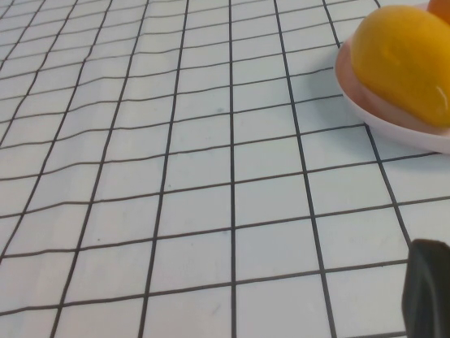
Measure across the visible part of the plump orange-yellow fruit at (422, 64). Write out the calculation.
Actual size ~ 5.9 cm
Endpoints: (396, 106), (447, 25)
Size in the image = sqrt((447 - 396)**2 + (106 - 25)**2) = 96 px
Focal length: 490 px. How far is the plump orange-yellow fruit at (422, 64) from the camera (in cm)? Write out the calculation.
Depth = focal length * actual size / size in the image = 490 * 5.9 / 96 = 30.1 cm
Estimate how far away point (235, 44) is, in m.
0.455
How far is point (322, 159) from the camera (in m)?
0.322
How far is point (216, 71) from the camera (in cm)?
42.5
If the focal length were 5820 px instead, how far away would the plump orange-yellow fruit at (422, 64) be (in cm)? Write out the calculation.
Depth = focal length * actual size / size in the image = 5820 * 5.9 / 96 = 357.7 cm
